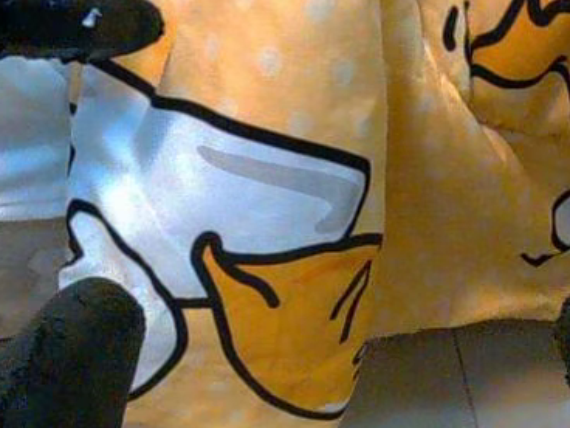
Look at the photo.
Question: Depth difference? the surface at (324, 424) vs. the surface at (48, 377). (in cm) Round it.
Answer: 28 centimetres

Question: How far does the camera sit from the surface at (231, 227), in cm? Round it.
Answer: 28 centimetres

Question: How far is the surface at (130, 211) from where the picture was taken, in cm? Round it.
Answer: 30 centimetres

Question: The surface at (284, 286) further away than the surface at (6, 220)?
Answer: no

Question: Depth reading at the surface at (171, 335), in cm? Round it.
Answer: 31 centimetres

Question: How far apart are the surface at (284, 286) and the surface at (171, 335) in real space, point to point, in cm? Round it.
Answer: 6 centimetres

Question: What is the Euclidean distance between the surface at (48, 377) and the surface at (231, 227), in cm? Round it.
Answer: 21 centimetres

